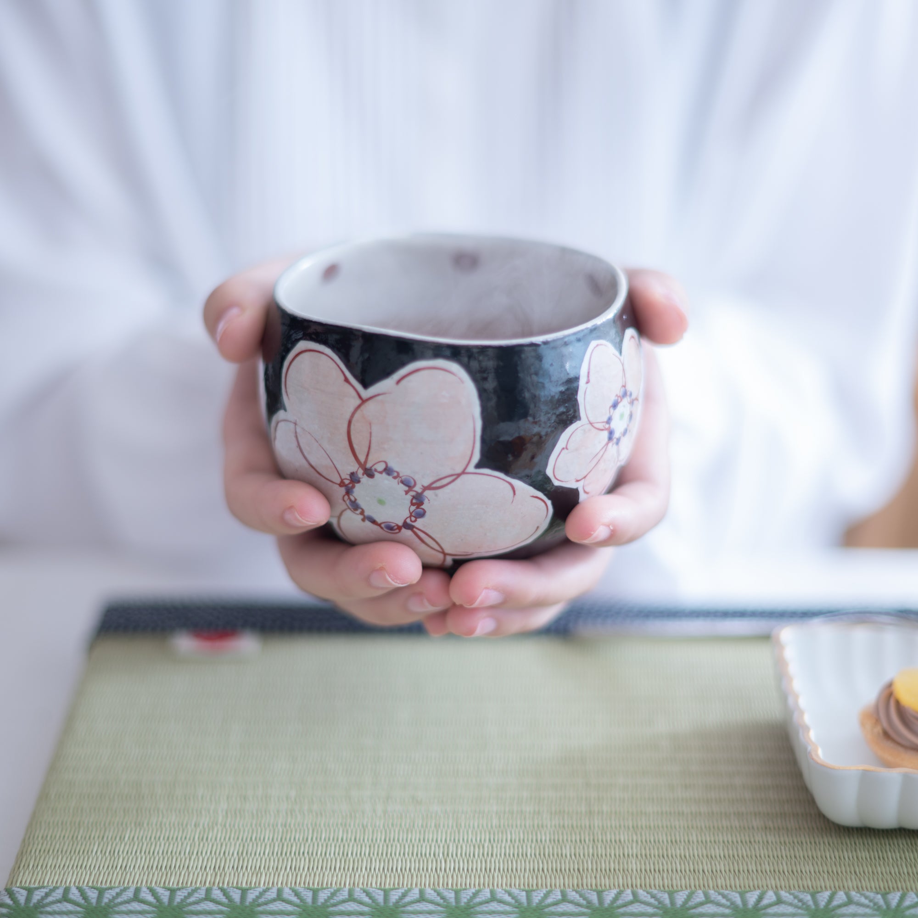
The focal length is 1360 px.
[request] Compare the depth of the black ceramic teacup and the spot at 656,409; which is closer to the camera?
[reply] The black ceramic teacup sits closer.
[request] How much distance separates the camera from the spot at 276,786? Give it in m.
[reply] Approximately 0.48 m.
[request] Could you tell me how far apart the black ceramic teacup at 451,389 and the spot at 70,638 really are? Give it in m.
[reply] Close to 0.26 m.
[request] what is distance between the spot at 582,450 and the spot at 276,786
Give it in m.
[reply] ~0.17 m
[request] Find the distance between the spot at 70,638 and the camera. Give it in m.
[reply] 0.59 m.
